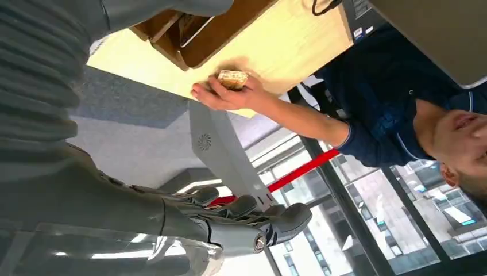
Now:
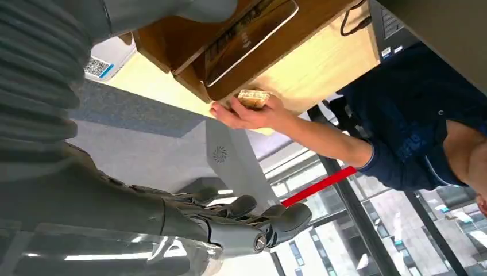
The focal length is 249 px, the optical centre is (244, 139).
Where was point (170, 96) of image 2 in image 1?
[151, 77]
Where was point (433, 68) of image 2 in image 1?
[404, 50]
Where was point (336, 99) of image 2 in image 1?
[317, 84]
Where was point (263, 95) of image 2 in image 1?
[242, 76]
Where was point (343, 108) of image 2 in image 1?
[324, 93]
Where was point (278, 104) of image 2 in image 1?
[257, 85]
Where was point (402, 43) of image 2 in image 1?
[372, 25]
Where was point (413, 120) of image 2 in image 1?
[387, 100]
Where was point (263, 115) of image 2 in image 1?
[243, 95]
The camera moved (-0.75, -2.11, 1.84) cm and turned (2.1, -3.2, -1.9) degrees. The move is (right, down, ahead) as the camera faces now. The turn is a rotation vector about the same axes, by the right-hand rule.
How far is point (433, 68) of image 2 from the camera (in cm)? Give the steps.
Match in image 1: (404, 50)
Lens distortion: small
Corrected for the turn = (404, 50) rotated by (-2.1, 3.2, 1.9) degrees = (425, 63)
Disparity in x = 425 - 433 = -8 px, too small to triangulate
Depth ≈ 67.3 cm
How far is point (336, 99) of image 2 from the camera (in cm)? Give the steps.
Match in image 1: (317, 84)
Lens distortion: small
Corrected for the turn = (317, 84) rotated by (-2.1, 3.2, 1.9) degrees = (333, 95)
Disparity in y = 95 - 99 = -4 px, too small to triangulate
Depth ≈ 111.5 cm
